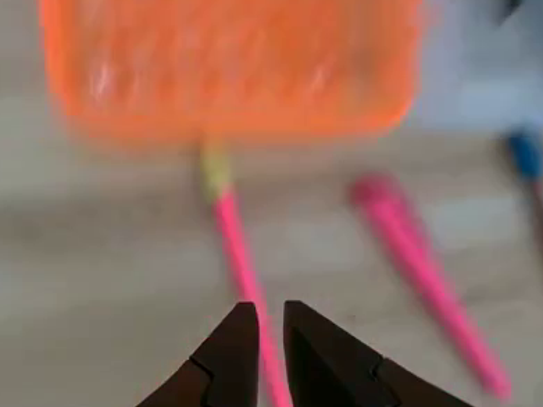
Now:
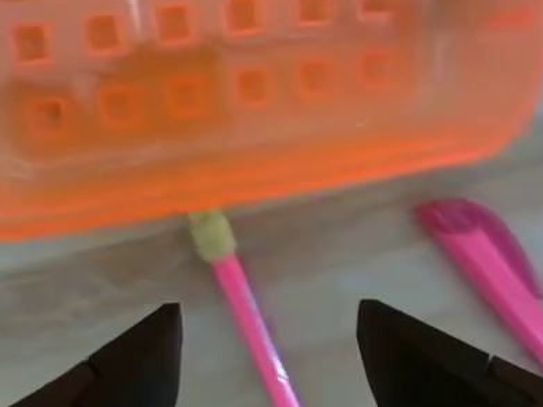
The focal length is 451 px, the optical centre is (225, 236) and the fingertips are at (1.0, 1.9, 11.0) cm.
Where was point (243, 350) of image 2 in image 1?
[229, 271]
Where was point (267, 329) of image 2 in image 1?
[248, 258]
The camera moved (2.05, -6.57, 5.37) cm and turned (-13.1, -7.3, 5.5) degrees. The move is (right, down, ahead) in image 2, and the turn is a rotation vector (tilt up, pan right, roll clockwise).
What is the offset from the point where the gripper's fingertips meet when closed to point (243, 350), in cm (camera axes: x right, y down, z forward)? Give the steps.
Same point in image 1: (229, 271)
Lens distortion: small
With the camera's turn undone = (229, 271) rotated by (13.1, 7.3, -5.5) degrees = (286, 164)
Disparity in y = 164 − 350 = -186 px
Pixels from centre = 164 − 236 = -72 px
Depth = (focal length × move down − pixels from centre × move ahead) ÷ disparity = (451 × (-6.57) − (-72) × 5.37) ÷ (-186) = (-2963.07 − (-386.64)) ÷ (-186) = -2576.43 ÷ (-186) = 13.9 cm
Right of the camera = (x − centre x) × depth ÷ focal length = (243 − 225) × 13.9 ÷ 451 = 0.6 cm
Down from the camera = (y − centre y) × depth ÷ focal length = (350 − 236) × 13.9 ÷ 451 = 3.5 cm
Offset = (right, down, depth) − fingertips = (0.6, 3.5, 13.9) − (1.0, 1.9, 11.0) = (-0.4, 1.6, 2.9) cm
Between the fingers? no
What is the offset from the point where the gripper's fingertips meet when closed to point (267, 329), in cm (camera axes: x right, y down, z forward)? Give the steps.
Same point in image 1: (248, 258)
Lens distortion: small
With the camera's turn undone = (248, 258) rotated by (13.1, 7.3, -5.5) degrees = (304, 148)
Disparity in y = 148 − 329 = -181 px
Pixels from centre = 148 − 236 = -88 px
Depth = (focal length × move down − pixels from centre × move ahead) ÷ disparity = (451 × (-6.57) − (-88) × 5.37) ÷ (-181) = (-2963.07 − (-472.56)) ÷ (-181) = -2490.51 ÷ (-181) = 13.8 cm
Right of the camera = (x − centre x) × depth ÷ focal length = (267 − 225) × 13.8 ÷ 451 = 1.3 cm
Down from the camera = (y − centre y) × depth ÷ focal length = (329 − 236) × 13.8 ÷ 451 = 2.8 cm
Offset = (right, down, depth) − fingertips = (1.3, 2.8, 13.8) − (1.0, 1.9, 11.0) = (0.3, 0.9, 2.8) cm
Between the fingers? no
